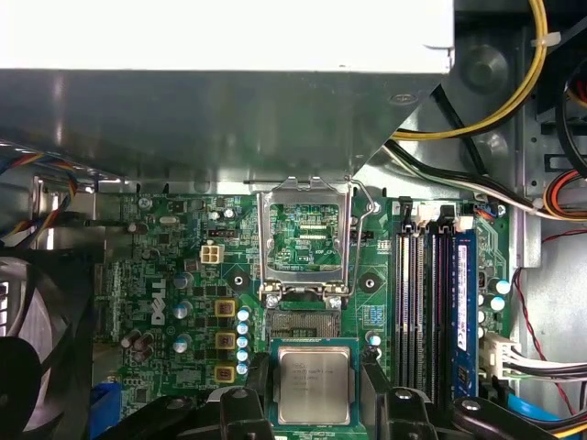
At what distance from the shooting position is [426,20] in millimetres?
69

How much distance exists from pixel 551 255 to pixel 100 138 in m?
0.250

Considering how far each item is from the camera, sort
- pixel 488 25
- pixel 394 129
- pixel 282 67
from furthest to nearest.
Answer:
1. pixel 488 25
2. pixel 394 129
3. pixel 282 67

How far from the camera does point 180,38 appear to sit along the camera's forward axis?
70 mm

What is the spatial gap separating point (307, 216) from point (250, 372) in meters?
0.098

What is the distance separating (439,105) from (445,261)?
9.5 centimetres

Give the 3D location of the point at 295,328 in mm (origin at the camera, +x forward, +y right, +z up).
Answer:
(207, 2, -59)

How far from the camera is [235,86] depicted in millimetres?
78

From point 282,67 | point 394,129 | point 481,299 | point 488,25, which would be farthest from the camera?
point 488,25

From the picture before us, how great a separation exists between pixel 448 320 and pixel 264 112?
164mm

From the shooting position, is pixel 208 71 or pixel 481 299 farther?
pixel 481 299

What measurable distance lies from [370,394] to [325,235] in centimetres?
10.1

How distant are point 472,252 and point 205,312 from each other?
147 millimetres

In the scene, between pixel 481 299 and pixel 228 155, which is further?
pixel 481 299

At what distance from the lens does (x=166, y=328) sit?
0.687ft

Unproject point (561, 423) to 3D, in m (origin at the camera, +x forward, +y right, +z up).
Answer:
(0.165, 0.123, -0.091)

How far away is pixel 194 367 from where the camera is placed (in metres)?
0.208

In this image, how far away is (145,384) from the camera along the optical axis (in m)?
0.208

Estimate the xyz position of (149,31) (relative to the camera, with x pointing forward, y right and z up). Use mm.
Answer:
(70, -28, 38)

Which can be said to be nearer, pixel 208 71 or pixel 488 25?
pixel 208 71

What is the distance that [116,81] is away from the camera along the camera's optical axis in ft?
0.249

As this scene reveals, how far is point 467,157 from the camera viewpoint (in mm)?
220

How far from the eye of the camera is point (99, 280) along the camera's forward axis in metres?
0.210
